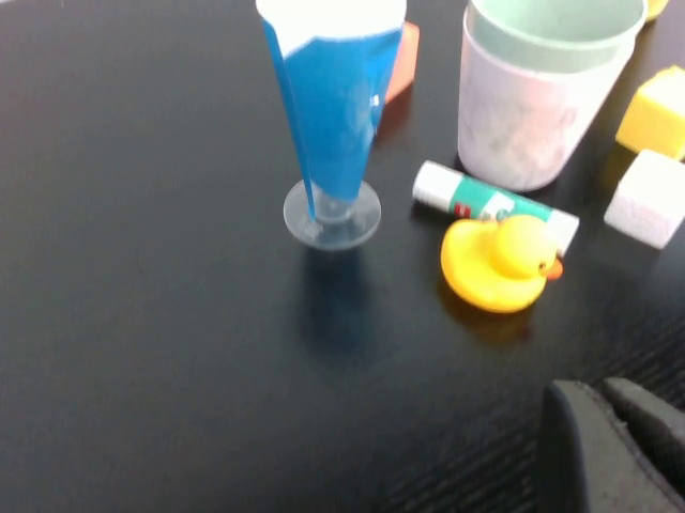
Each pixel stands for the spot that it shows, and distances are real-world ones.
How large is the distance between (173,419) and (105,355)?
0.152 ft

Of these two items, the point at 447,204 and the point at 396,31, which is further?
the point at 447,204

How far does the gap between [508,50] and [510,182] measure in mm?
85

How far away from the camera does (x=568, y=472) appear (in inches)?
3.83

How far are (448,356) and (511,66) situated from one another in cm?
13.1

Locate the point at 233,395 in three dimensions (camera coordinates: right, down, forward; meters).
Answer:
(-0.047, 0.056, 0.276)

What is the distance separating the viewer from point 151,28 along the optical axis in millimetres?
454

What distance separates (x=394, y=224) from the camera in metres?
0.339

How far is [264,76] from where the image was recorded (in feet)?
1.378

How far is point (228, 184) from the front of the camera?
0.357m

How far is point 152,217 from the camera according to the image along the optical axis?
0.341 m

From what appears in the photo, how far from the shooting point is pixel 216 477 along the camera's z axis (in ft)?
0.834

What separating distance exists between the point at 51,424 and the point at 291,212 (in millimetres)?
150

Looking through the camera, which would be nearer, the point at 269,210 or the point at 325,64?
the point at 325,64

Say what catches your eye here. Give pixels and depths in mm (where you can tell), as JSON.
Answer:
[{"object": "glue stick", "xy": [492, 202], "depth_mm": 324}, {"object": "rubber duck", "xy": [497, 263], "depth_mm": 288}, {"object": "tall blue glass", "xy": [332, 107]}]

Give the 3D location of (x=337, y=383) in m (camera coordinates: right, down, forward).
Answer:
(-0.003, 0.052, 0.280)

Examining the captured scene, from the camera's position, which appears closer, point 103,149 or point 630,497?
point 630,497

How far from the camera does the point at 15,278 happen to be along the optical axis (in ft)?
1.032
